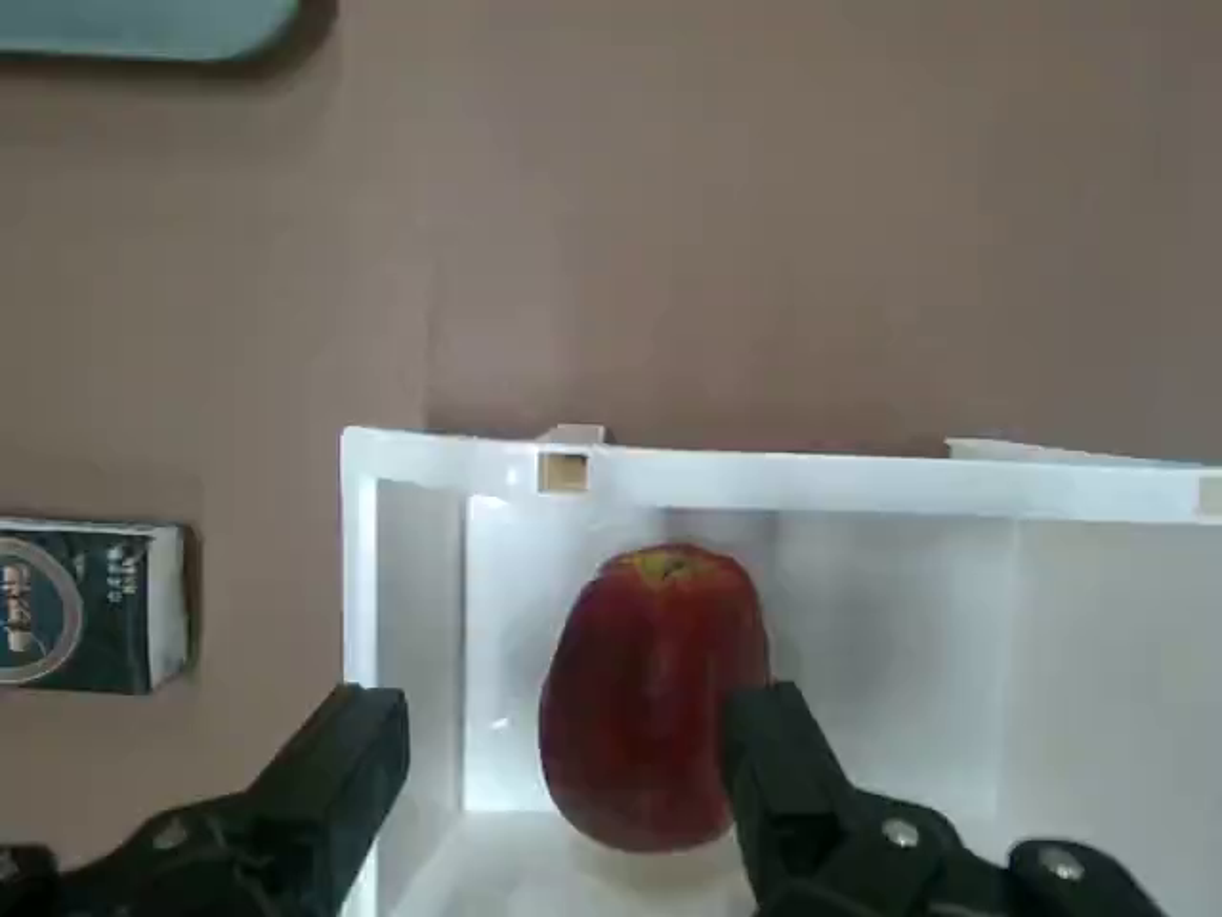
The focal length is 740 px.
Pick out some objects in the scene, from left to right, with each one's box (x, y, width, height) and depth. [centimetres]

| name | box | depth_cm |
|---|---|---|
| dark green small box | [0, 518, 189, 175] | 23.7 |
| white plastic box | [342, 428, 880, 489] | 26.4 |
| red apple | [540, 544, 229, 308] | 19.3 |

